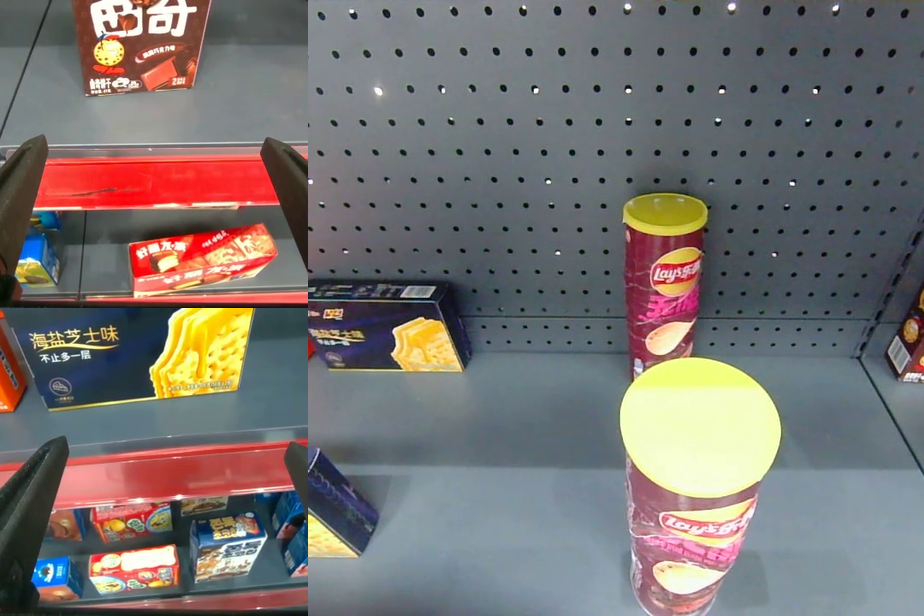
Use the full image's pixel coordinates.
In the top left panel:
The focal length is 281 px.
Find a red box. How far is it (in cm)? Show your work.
Pixel: (202, 257)
Endpoints: (133, 270), (276, 248)
Apparent span = √((276 - 133)² + (270 - 248)²) = 145 px
Real span ≈ 24.5 cm
Depth = focal length · real span / apparent span = 281 · 24.5 / 145 = 47.5 cm
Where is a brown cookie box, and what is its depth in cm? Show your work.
Pixel: (141, 43)
Endpoints: (79, 48), (201, 48)
Apparent span = 201 - 79 = 122 px
Real span ≈ 9.2 cm
Depth = focal length · real span / apparent span = 281 · 9.2 / 122 = 21.2 cm
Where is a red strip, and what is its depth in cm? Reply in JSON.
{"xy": [138, 179], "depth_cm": 21.2}
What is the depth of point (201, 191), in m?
0.220
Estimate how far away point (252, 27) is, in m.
0.312
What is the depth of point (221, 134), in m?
0.216
